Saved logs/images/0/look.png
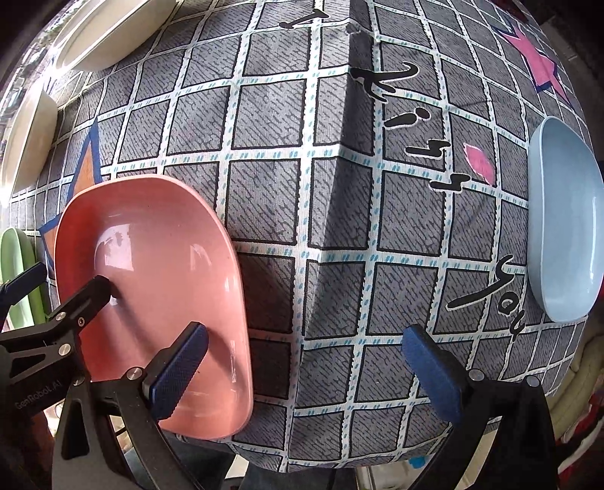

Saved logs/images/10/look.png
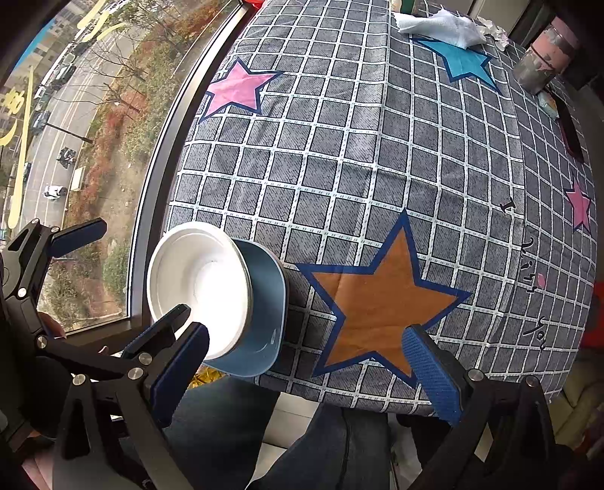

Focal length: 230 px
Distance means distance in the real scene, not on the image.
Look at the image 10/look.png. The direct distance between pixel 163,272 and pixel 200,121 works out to 200 millimetres.
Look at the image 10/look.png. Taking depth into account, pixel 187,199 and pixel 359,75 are 275 millimetres apart.
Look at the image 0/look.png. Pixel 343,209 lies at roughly 94 millimetres from the camera.
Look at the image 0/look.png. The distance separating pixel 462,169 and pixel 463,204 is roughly 18 millimetres.
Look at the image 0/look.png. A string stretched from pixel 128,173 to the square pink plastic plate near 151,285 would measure 66 millimetres.
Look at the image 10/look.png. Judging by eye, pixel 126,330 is 600 millimetres from the camera.
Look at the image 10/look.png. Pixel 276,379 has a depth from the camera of 240 millimetres.
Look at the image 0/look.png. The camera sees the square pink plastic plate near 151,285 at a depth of 104 millimetres.
